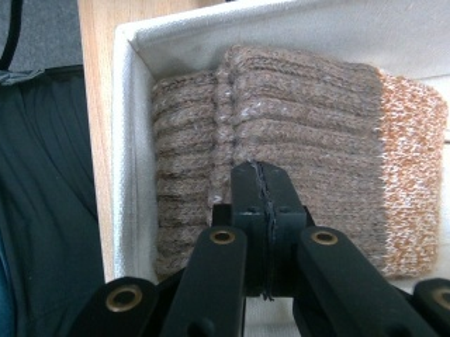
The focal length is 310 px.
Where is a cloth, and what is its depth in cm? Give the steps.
Location: (304, 111)
Opposite edges: (158, 161), (440, 161)
Span in pixels = 440 - 158 = 282 px
True span ~ 11.8 cm
Distance from the camera = focal length * true span / span in pixels = 310 * 11.8 / 282 = 13.0 cm
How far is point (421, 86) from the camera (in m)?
0.130
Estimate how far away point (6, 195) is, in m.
0.244
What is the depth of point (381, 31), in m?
0.124
